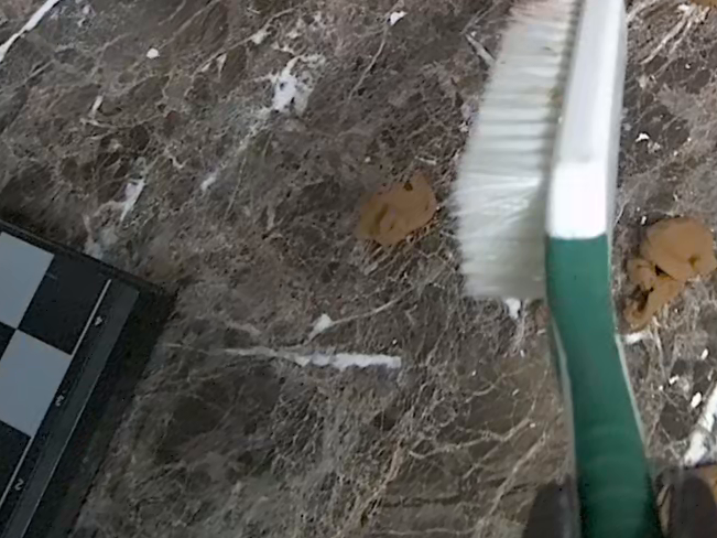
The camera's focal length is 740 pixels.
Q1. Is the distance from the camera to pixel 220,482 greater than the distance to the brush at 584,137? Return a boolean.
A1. true

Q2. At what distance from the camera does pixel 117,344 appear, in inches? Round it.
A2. 15 in

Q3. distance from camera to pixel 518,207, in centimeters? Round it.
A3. 13 cm

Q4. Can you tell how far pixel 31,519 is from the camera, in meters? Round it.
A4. 0.38 m

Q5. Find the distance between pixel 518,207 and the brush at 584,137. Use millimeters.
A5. 16 mm

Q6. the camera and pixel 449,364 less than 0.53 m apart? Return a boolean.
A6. true

